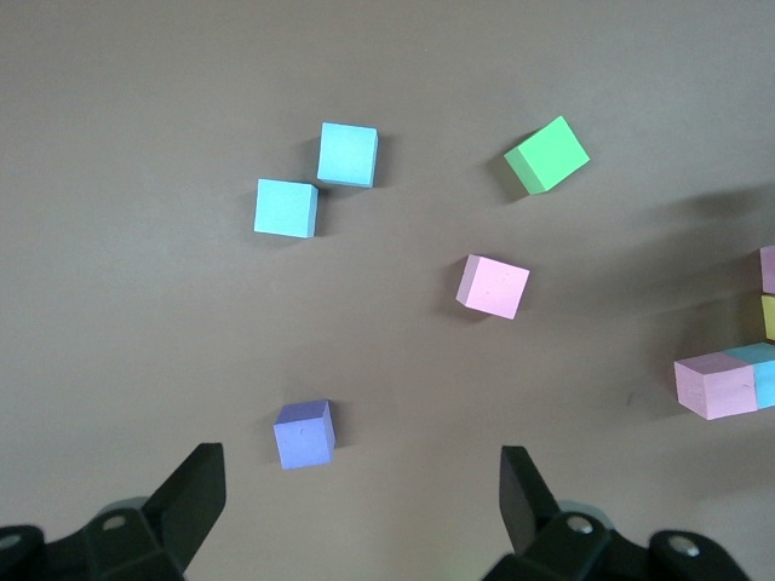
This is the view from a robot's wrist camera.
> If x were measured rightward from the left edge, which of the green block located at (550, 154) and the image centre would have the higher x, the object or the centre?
the object
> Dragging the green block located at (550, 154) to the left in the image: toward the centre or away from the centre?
toward the centre
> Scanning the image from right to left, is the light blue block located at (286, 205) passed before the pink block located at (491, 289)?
no
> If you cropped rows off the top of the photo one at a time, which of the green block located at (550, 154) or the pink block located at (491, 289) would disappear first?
the green block
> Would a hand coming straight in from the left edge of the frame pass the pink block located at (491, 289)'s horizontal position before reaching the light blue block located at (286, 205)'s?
no
